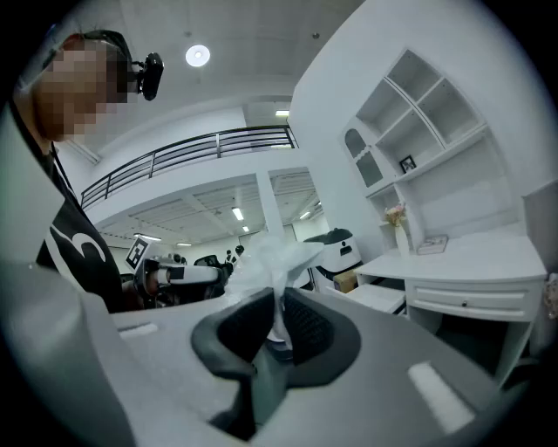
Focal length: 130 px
Q1. Compared with the point at (306, 119), is the point at (347, 212) closer to the camera? Answer in JSON.
A1. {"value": true}

Q2. Depth to the point at (358, 225), please. (in meters) No need to be exact. Answer in JSON.
A2. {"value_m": 1.5}

Q3. State how much farther from the camera the point at (268, 121) is than the point at (250, 300). (in meters) No need to be exact. Answer in JSON.
A3. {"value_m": 3.1}

Q4. If I'm looking through this camera, how far away is the point at (249, 155)? (in meters) No need to be exact. Answer in JSON.
A4. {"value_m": 2.2}

Q5. Please tell me the depth of the point at (223, 112) as seen from the camera. (in meters) No need to be exact. Answer in JSON.
A5. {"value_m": 2.7}

Q6. Quick check: how far is the point at (250, 300) from the point at (358, 225)? (in meters) No need to be exact. Answer in JSON.
A6. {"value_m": 1.8}

